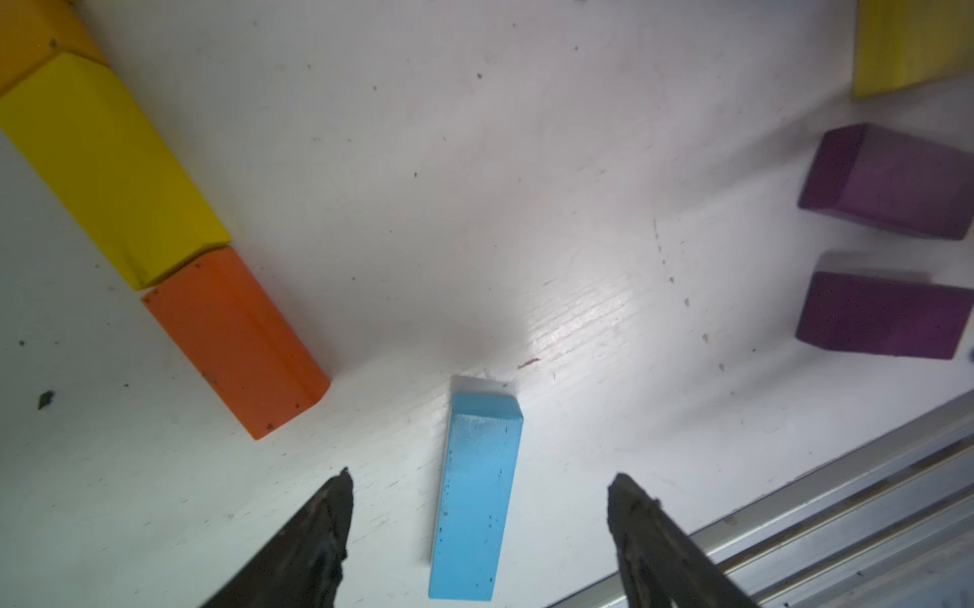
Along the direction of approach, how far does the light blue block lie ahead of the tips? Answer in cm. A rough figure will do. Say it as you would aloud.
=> Three centimetres
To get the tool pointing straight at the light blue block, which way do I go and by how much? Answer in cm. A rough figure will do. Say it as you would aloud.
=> Left by zero centimetres, down by four centimetres
